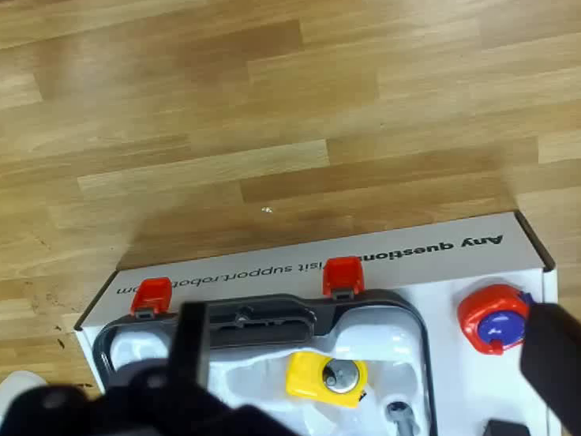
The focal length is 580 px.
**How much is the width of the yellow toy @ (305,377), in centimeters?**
3.9 centimeters

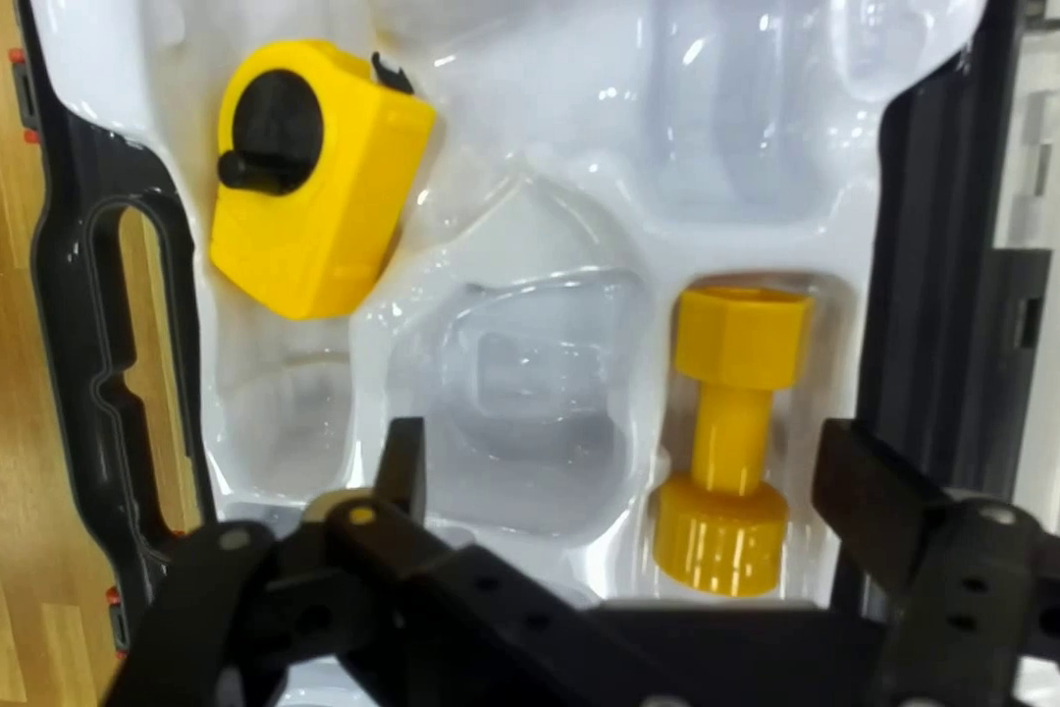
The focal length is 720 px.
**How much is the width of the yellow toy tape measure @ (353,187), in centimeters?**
4.4 centimeters

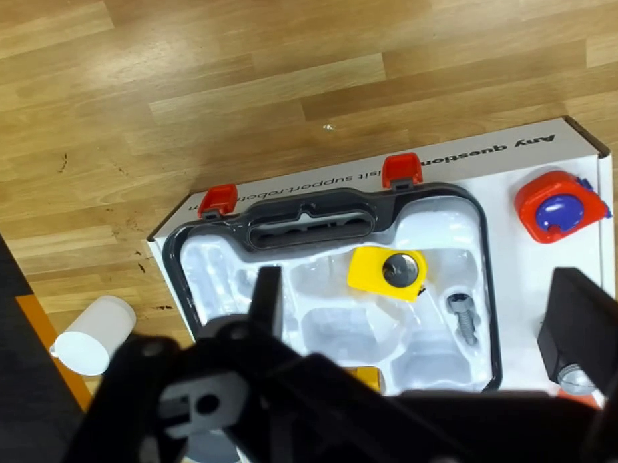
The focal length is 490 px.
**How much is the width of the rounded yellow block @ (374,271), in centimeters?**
4.1 centimeters

